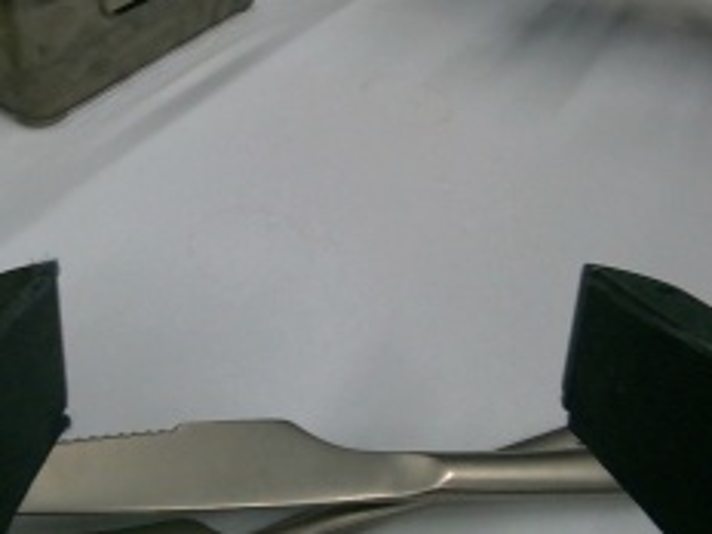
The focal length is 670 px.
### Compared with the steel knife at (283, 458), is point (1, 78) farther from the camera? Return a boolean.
true

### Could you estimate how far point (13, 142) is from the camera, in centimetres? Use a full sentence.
The distance between the camera and point (13, 142) comes out to 22.1 cm.

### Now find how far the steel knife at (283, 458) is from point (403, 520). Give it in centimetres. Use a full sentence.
A straight line from point (403, 520) to the steel knife at (283, 458) would be 3.6 cm long.

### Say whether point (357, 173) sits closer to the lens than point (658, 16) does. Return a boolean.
true

